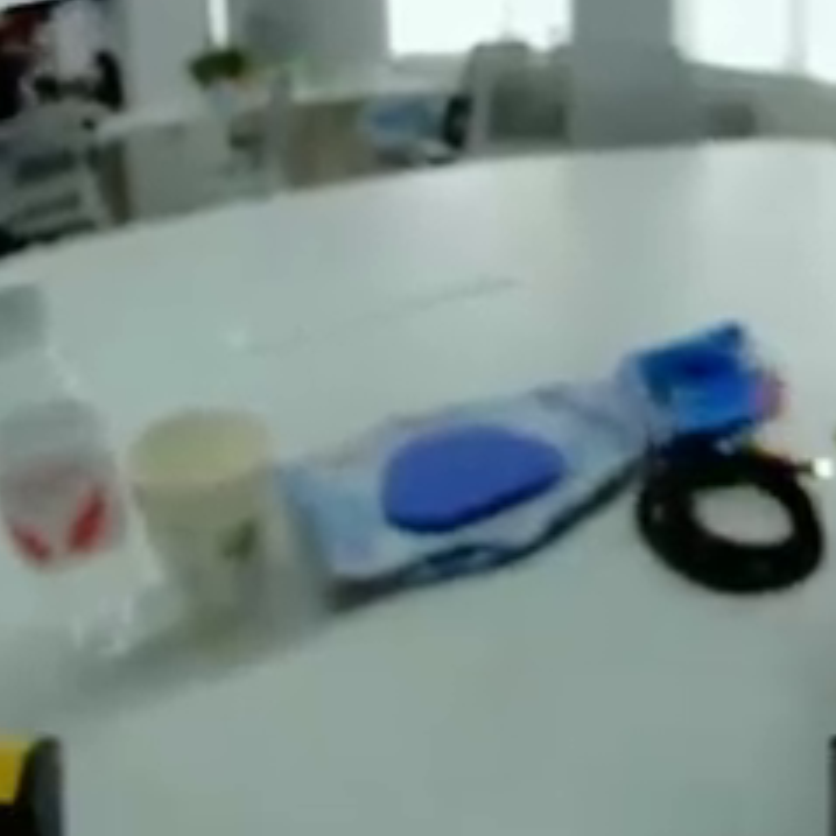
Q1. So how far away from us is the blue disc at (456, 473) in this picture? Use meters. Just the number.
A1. 0.415

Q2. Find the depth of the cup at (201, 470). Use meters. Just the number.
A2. 0.309

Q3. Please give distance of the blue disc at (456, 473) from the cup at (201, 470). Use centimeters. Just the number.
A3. 15.5

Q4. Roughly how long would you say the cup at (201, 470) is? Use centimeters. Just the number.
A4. 9.7

